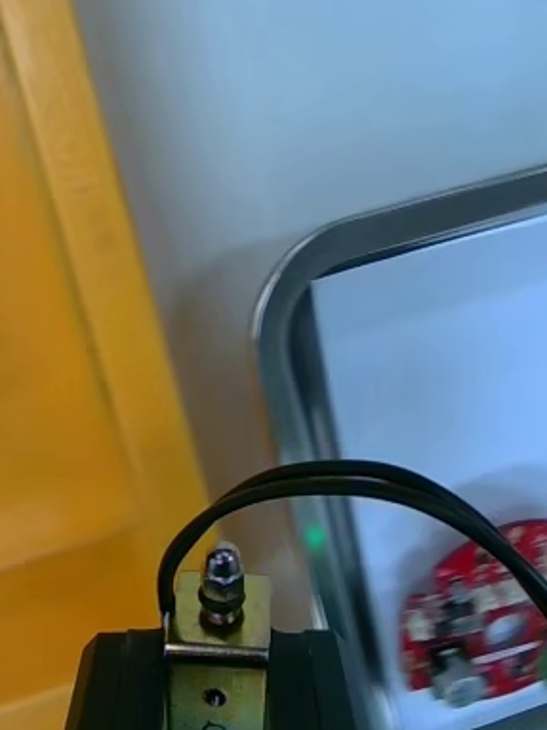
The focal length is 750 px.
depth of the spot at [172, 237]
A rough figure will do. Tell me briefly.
The z-distance from the camera to the spot at [172, 237] is 10in.

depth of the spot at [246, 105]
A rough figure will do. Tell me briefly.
The z-distance from the camera to the spot at [246, 105] is 9in.

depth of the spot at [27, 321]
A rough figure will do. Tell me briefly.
The z-distance from the camera to the spot at [27, 321] is 9in.

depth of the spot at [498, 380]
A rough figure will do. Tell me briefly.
The z-distance from the camera to the spot at [498, 380] is 11in.

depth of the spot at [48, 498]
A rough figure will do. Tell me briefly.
The z-distance from the camera to the spot at [48, 498] is 10in.

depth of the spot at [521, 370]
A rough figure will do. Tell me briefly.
The z-distance from the camera to the spot at [521, 370] is 11in.

